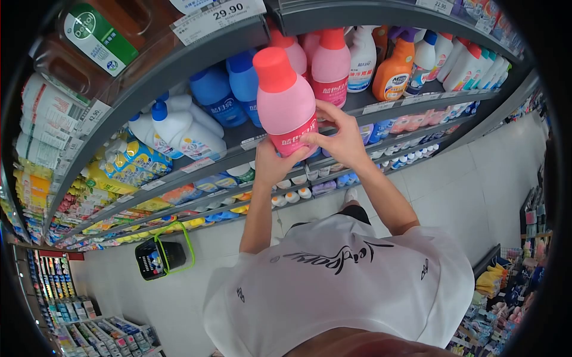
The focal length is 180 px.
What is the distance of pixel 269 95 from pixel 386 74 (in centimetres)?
32.4

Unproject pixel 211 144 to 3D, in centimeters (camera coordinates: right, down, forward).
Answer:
(-16.4, -9.3, 42.0)

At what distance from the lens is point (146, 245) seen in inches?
57.48

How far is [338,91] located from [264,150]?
21.7 centimetres

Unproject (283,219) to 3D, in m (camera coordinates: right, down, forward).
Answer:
(0.042, 0.312, 1.561)

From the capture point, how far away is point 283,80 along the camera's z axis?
0.18 m

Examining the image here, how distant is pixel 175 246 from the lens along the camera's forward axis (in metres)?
1.77

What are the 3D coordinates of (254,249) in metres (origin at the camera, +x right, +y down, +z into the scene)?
(-0.062, 0.171, 0.444)

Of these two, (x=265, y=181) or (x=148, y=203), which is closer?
(x=265, y=181)

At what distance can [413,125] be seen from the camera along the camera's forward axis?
2.091ft

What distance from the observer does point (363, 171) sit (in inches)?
11.77

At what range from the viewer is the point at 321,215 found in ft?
4.70

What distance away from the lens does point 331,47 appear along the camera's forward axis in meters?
0.25

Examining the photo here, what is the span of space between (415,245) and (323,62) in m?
0.36

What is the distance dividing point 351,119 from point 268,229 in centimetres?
32.2

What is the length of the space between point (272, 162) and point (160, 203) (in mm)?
725

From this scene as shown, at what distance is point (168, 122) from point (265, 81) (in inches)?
8.67

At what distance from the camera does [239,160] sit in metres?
0.53

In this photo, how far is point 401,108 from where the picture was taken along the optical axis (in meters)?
0.50
